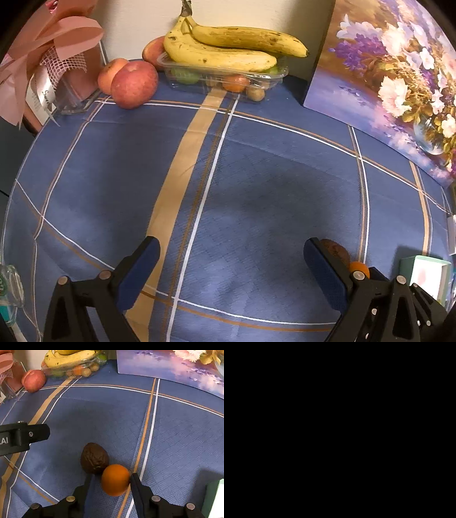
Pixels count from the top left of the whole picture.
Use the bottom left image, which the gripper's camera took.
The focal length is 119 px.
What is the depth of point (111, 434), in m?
0.172
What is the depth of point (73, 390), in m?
0.243
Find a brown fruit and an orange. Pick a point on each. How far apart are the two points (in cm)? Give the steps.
Brown fruit: at (94, 458), depth: about 13.4 cm
Orange: at (115, 480), depth: about 11.6 cm
Difference across the image: about 3.1 cm
Depth difference = 13.4 - 11.6 = 1.8 cm
Straight-line distance = sqrt(difference across the image^2 + depth difference^2) = sqrt(3.1^2 + 1.8^2) = 3.6 cm
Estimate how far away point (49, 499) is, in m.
0.142
